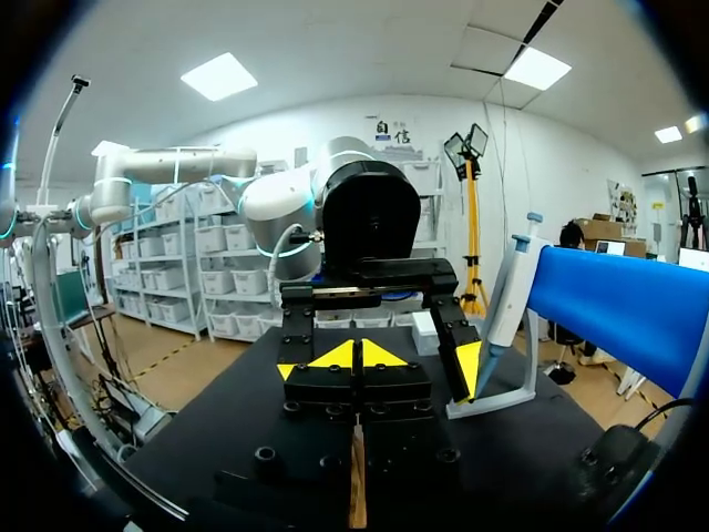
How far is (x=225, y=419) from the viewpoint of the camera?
274mm

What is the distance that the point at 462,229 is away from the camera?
7.307ft

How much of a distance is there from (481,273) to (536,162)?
1.61m

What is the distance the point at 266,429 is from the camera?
270 millimetres

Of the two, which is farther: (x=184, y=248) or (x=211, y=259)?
(x=211, y=259)

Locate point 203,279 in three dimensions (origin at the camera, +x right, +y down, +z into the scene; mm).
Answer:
(-1580, 215, 1985)

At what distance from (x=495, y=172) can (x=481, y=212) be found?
1.692 ft

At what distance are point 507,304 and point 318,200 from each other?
0.739 feet

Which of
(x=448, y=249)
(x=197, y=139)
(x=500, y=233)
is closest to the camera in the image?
(x=448, y=249)

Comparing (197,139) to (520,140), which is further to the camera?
(197,139)

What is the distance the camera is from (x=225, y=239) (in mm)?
1989

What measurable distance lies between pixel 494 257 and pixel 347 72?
7.986 ft

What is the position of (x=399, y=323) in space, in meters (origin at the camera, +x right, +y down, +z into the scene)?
(0.349, 0.561, 1.969)

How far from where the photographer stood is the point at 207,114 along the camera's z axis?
2.01 metres

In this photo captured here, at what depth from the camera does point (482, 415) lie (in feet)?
0.89

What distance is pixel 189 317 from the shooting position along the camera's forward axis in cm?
234.2

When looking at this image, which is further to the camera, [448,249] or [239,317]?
[239,317]

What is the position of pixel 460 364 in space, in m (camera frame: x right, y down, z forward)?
(0.060, 0.063, 0.120)

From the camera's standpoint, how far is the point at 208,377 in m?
1.42

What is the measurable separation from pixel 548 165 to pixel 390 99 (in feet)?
7.05

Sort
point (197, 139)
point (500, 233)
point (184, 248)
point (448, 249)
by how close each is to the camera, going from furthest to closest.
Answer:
1. point (197, 139)
2. point (500, 233)
3. point (184, 248)
4. point (448, 249)

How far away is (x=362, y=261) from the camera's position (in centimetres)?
17.4

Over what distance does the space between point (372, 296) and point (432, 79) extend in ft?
8.51
